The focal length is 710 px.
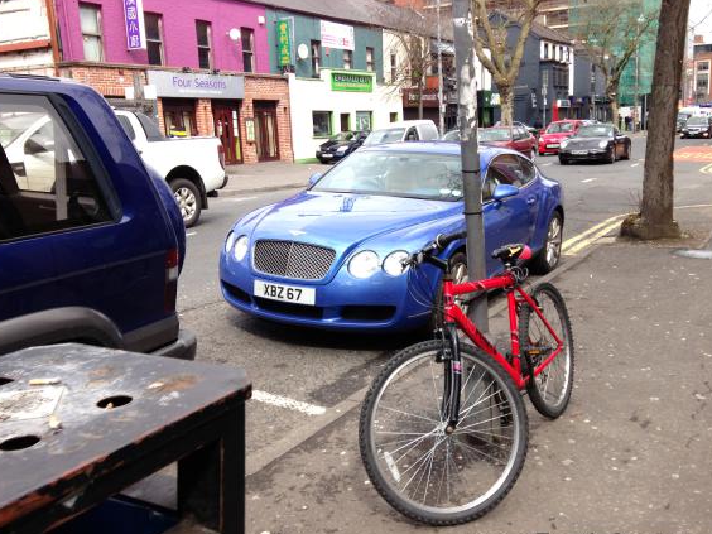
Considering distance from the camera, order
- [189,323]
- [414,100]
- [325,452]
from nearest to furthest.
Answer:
[325,452] < [189,323] < [414,100]

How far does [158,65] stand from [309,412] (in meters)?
25.7

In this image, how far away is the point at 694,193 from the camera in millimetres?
15728

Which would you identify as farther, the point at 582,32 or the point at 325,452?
the point at 582,32

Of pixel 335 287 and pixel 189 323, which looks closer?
pixel 335 287

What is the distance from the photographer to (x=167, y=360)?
5.97 ft

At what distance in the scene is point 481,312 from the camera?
11.7 feet

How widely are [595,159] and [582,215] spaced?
14.4 m

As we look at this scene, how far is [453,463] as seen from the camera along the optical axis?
3.37 meters

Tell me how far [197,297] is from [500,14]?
43.1 meters

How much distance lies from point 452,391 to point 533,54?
219 feet

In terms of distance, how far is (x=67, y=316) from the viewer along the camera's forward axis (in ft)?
9.79

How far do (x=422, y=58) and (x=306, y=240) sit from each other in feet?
125

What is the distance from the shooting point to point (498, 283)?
11.2 feet

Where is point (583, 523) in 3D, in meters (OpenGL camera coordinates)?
(0.95, -1.07, -2.91)

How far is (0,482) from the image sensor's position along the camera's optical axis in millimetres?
1245

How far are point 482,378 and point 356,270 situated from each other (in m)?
2.06

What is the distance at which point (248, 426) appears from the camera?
4.05 metres

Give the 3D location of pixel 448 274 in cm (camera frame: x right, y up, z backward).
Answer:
(42, -3, -316)

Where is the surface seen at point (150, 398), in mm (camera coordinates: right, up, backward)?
(-463, -296, -1597)

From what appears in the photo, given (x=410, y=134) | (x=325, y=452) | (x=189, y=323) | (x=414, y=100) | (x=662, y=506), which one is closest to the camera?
(x=662, y=506)

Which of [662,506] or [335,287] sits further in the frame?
[335,287]

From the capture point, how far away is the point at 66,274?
3030mm
